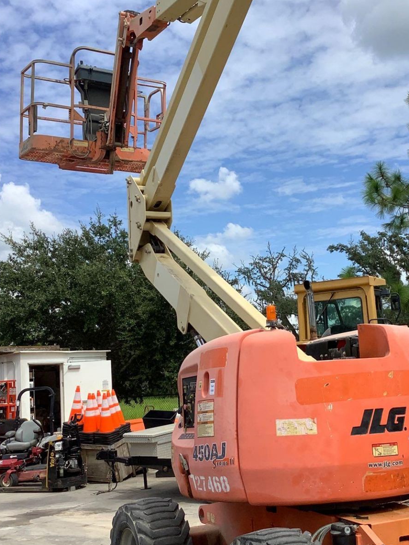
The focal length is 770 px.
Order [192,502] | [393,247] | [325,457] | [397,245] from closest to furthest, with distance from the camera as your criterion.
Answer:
[325,457] < [192,502] < [397,245] < [393,247]

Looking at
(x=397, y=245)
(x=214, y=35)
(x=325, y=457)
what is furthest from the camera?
(x=397, y=245)

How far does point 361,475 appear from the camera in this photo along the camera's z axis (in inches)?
191

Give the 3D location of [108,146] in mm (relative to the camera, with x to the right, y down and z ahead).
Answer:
(-1232, -1621, 9970)

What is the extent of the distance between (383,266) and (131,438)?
18321mm

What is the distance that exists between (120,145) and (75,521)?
5289mm

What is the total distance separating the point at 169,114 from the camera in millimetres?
8251

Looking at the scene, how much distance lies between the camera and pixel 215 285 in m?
7.95

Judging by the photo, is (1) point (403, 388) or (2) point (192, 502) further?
(2) point (192, 502)

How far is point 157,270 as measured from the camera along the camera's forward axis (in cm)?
870

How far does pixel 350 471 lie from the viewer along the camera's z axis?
4815mm

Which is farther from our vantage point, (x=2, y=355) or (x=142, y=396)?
(x=142, y=396)

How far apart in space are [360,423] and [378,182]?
529 inches

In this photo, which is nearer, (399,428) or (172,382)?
(399,428)

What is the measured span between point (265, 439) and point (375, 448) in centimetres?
72

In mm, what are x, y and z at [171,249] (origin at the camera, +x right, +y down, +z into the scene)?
(-367, -257, 8537)

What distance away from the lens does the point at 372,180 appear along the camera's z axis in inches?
694

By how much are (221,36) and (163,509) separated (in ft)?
14.1

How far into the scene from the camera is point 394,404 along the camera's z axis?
5.00 m

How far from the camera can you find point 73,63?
10.6 metres

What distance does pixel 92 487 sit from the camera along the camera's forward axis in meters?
14.6

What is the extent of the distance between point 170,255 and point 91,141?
2.40 m

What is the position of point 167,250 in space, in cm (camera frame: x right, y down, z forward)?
(-43, -25, 885)
